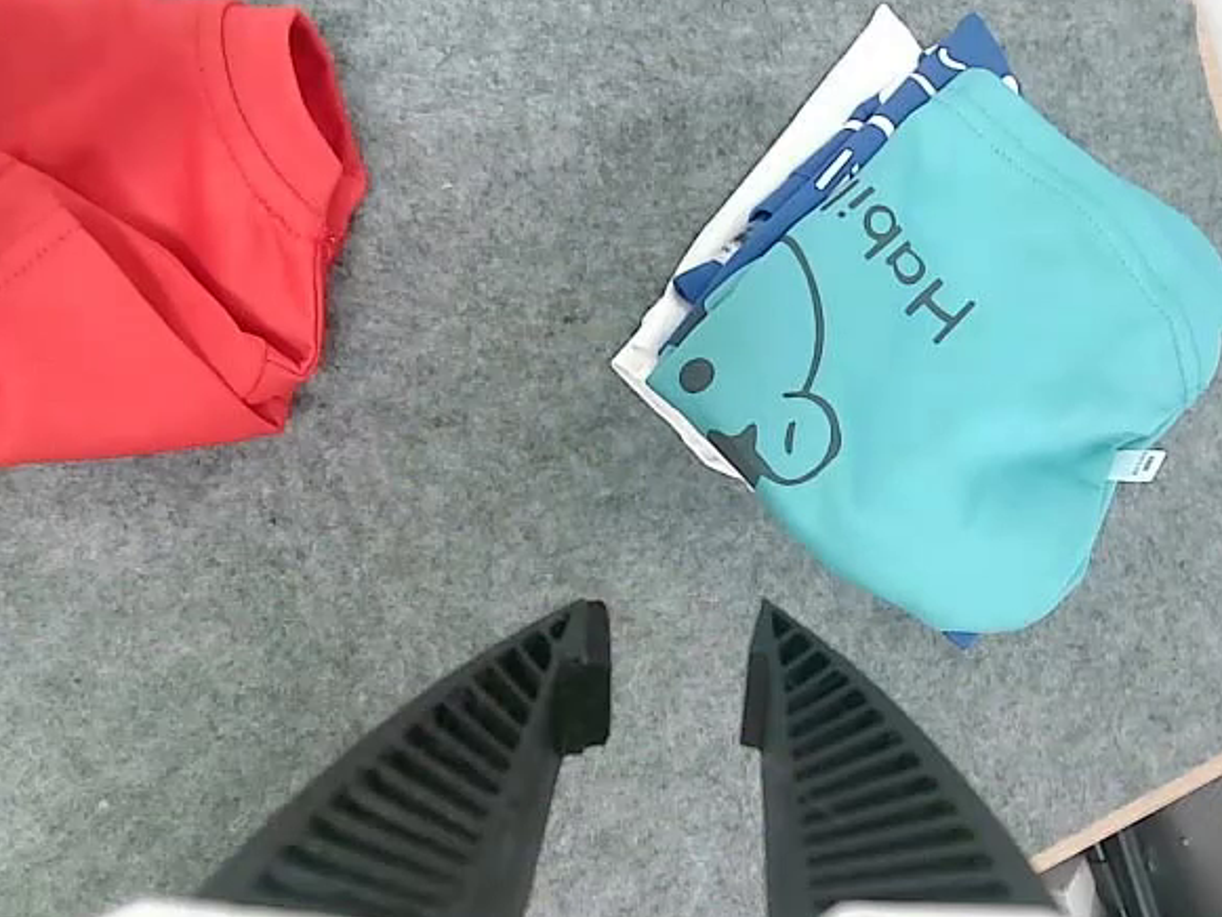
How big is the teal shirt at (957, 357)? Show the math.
Actual size: about 16.1 cm
Opposite edges: (809, 547), (1105, 169)
Size in pixels = sqrt((1105 - 809)^2 + (547 - 169)^2) = 480 px
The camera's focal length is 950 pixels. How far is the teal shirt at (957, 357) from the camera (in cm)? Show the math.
Distance = focal length * actual size / size in pixels = 950 * 16.1 / 480 = 31.9 cm
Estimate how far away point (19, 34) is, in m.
0.26
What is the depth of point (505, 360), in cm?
30.8
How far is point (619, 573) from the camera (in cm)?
31.3
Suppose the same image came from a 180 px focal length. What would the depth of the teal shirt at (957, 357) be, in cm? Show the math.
Distance = focal length * actual size / size in pixels = 180 * 16.1 / 480 = 6.0 cm
